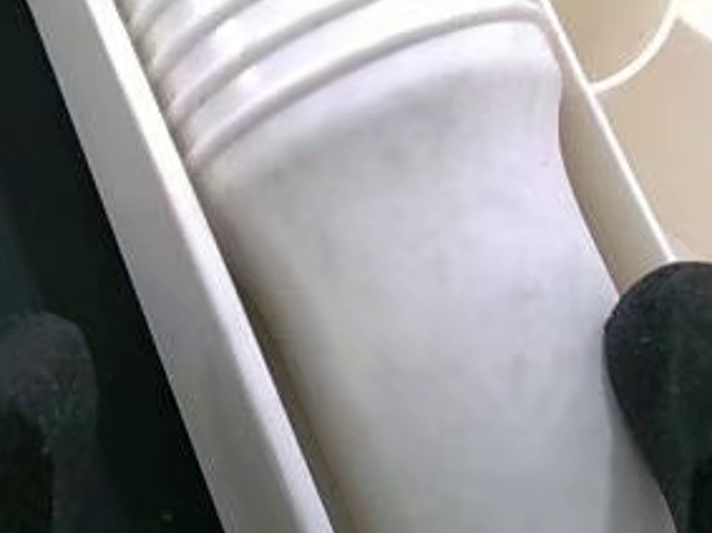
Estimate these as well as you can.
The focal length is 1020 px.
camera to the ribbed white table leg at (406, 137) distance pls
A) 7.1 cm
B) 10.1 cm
B
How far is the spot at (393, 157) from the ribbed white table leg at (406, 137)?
0.2 cm
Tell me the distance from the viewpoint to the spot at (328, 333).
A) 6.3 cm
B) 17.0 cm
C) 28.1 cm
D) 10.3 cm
D
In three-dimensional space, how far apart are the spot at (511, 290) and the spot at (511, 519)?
2.2 cm
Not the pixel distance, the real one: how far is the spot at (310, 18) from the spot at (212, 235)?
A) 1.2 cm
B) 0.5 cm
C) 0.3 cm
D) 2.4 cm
D
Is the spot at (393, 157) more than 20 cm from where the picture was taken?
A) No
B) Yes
A
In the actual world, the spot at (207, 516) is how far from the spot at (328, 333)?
3.2 cm
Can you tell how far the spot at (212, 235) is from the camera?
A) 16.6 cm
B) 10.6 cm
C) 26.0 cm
B
